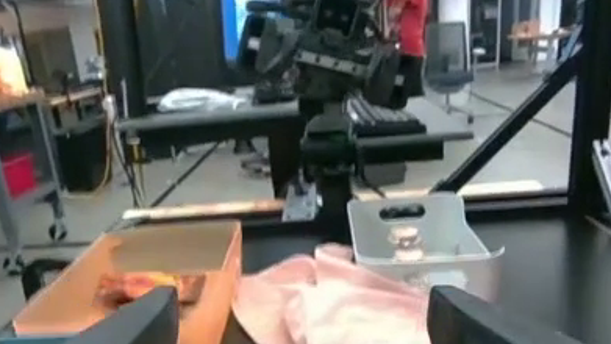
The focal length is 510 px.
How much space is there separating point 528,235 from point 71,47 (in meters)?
5.47

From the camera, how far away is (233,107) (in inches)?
47.12

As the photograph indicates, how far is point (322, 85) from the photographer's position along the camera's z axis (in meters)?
0.56

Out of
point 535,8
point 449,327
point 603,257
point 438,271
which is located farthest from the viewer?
point 535,8

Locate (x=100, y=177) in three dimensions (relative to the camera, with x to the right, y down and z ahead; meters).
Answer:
(-1.853, 0.046, 4.445)

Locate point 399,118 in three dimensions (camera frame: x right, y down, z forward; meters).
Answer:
(0.205, -0.117, 1.162)

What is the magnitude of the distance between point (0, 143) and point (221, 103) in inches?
105.30

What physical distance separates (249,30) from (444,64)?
4.35 meters

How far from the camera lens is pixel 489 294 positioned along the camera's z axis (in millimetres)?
483

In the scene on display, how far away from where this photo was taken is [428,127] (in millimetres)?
1180

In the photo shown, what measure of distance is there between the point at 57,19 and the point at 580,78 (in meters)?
5.53

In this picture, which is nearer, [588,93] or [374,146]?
[588,93]

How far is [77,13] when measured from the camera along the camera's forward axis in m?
5.29

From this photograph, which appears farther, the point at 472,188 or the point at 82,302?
the point at 472,188

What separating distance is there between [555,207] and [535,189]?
2.20 inches

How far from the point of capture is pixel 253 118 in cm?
113.8

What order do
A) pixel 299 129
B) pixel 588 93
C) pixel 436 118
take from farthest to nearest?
1. pixel 436 118
2. pixel 299 129
3. pixel 588 93

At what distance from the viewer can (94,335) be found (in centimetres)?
7.4

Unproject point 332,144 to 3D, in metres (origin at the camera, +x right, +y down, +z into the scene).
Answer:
(0.036, -0.038, 0.739)

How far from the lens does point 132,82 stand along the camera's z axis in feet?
3.86

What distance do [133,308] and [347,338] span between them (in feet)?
1.19

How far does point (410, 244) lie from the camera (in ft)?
1.91

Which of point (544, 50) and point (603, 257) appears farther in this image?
point (544, 50)
